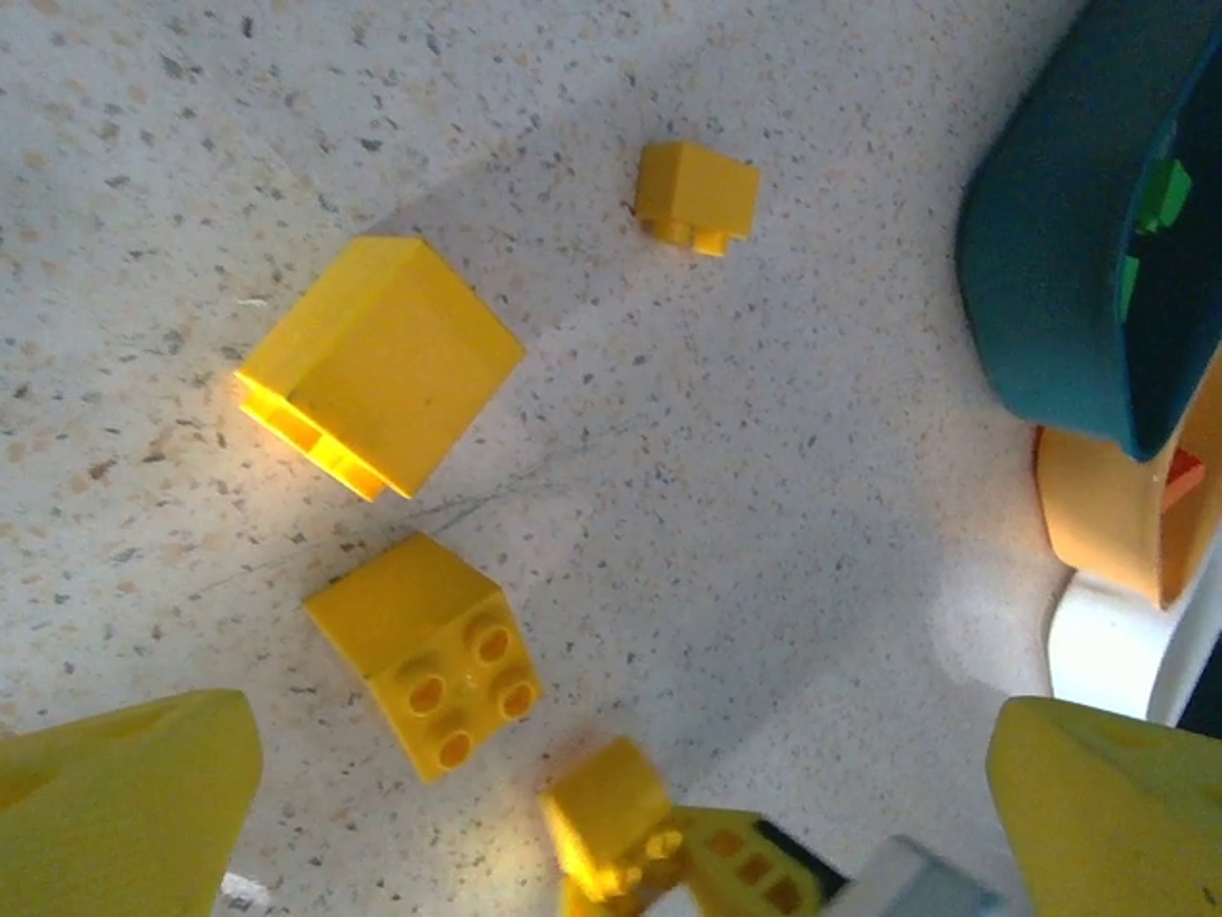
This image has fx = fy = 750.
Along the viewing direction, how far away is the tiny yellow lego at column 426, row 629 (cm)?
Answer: 14.7
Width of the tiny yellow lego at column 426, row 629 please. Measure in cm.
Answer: 3.1
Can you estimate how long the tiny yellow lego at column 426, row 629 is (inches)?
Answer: 1.9
